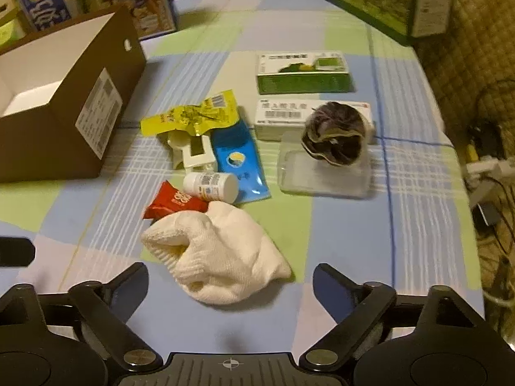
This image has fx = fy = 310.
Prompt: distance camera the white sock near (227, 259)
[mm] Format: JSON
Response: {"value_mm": 209}

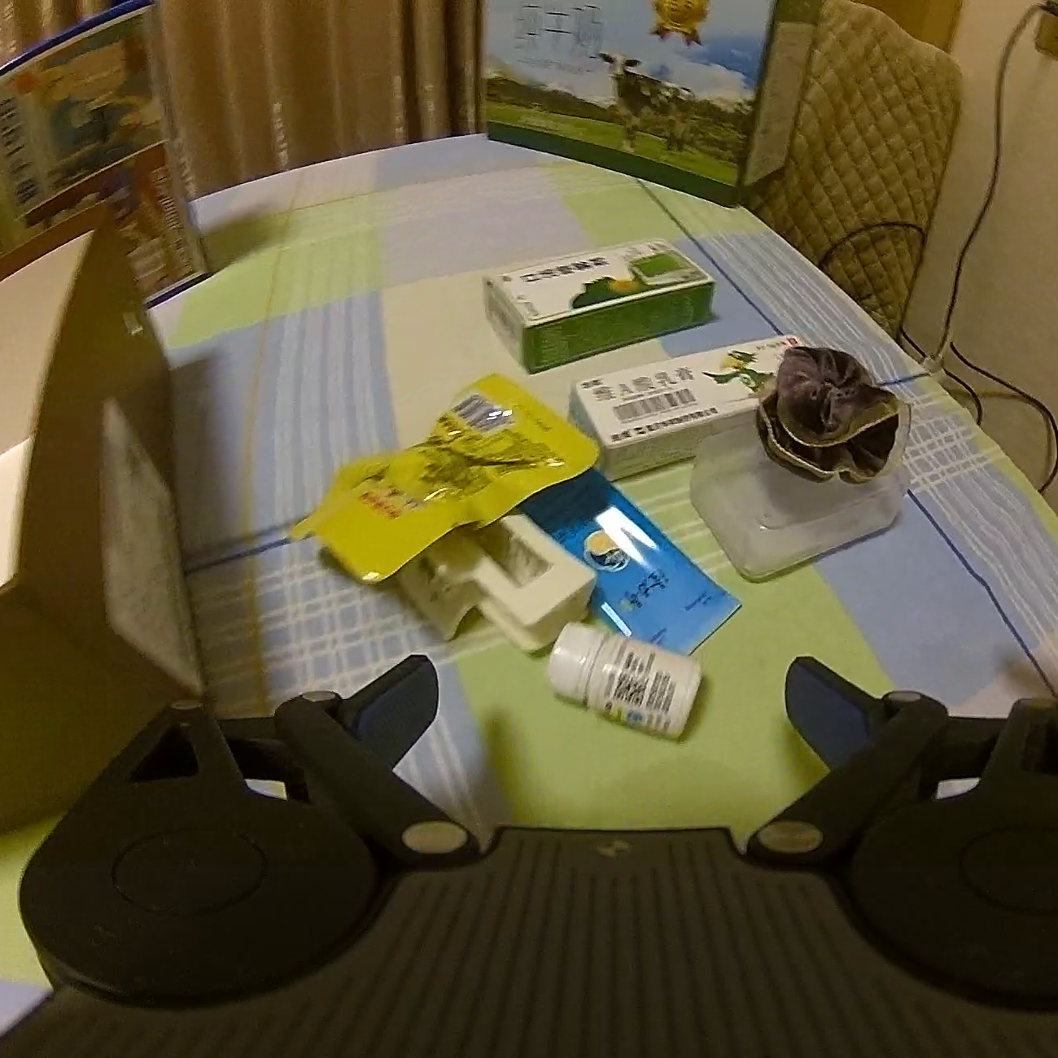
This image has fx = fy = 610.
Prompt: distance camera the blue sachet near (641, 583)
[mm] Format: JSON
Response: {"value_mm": 230}

